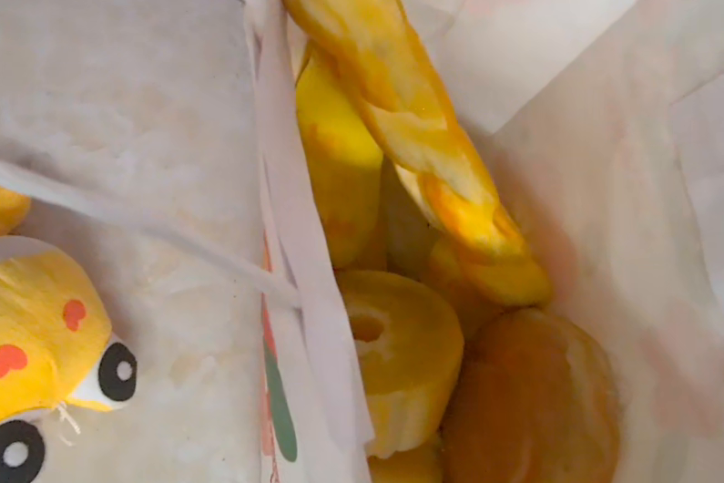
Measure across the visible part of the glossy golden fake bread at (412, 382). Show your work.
True span ≈ 7.8 cm
Edges: (394, 274), (423, 445)
Apparent span = √((423 - 394)² + (445 - 274)²) = 173 px
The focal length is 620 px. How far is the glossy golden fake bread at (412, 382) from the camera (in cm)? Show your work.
Distance = focal length × true span / apparent span = 620 × 7.8 / 173 = 28.0 cm
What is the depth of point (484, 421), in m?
0.261
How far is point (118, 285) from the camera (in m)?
0.372
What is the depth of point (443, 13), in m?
0.253
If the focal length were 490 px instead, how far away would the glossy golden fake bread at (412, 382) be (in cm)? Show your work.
Distance = focal length × true span / apparent span = 490 × 7.8 / 173 = 22.1 cm
